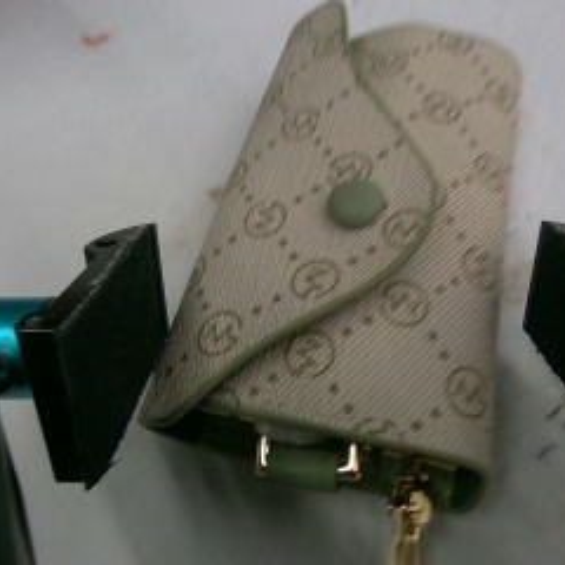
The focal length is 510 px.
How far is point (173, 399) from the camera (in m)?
0.085
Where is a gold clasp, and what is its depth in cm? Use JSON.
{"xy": [349, 464], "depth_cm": 8.5}
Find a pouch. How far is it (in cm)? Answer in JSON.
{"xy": [373, 283], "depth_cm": 8.6}
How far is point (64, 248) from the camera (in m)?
0.138
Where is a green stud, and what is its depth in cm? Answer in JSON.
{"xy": [354, 203], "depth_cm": 9.1}
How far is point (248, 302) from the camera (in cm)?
8.8
